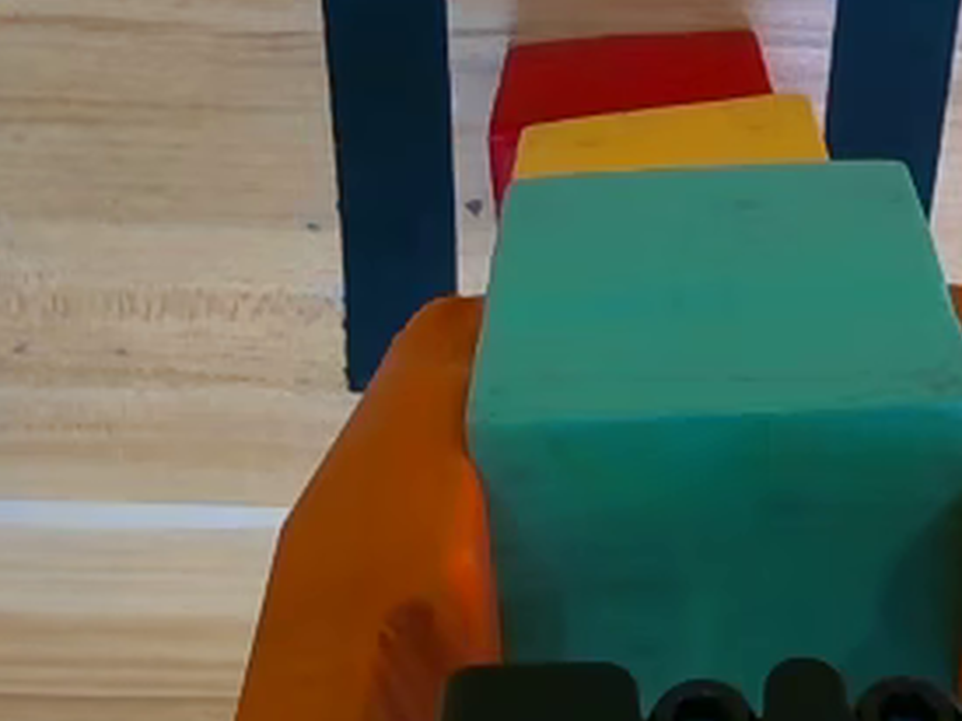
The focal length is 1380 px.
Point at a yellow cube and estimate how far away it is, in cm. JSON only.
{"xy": [743, 131], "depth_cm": 16.4}
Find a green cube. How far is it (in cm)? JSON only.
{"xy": [725, 379], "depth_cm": 11.3}
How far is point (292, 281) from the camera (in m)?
0.244
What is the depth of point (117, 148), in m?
0.232
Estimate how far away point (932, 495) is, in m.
0.114
